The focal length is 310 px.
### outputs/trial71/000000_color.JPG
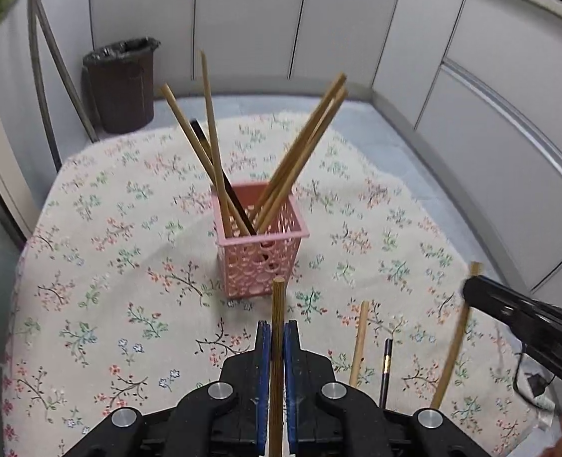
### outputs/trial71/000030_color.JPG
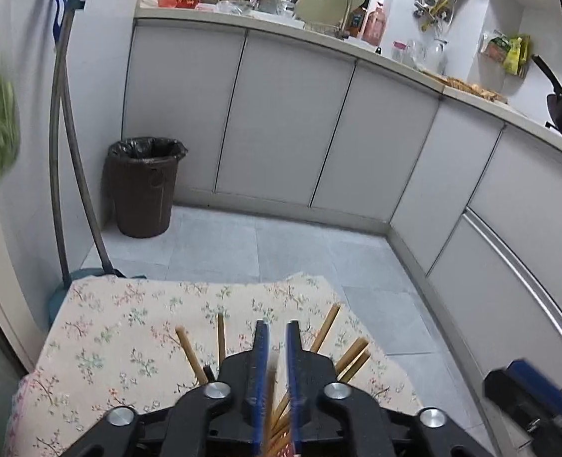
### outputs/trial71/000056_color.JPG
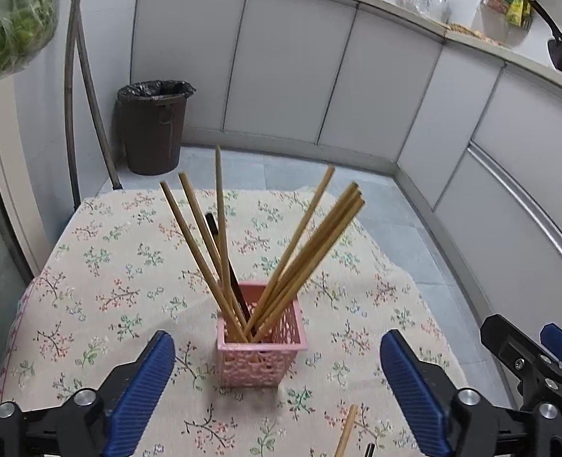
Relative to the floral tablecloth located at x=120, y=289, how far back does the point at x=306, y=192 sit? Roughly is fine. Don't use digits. two hundred forty millimetres
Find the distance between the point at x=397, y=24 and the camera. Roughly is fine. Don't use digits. nine hundred fifty-eight millimetres
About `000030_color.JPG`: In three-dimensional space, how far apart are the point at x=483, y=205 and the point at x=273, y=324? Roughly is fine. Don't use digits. seven hundred ninety-eight millimetres
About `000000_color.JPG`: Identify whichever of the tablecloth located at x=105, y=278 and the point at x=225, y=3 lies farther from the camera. the point at x=225, y=3
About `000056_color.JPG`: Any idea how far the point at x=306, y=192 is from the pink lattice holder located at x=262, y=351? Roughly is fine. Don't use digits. three hundred ninety-seven millimetres
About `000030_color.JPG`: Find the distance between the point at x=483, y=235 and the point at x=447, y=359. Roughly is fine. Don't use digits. four hundred twenty-six millimetres
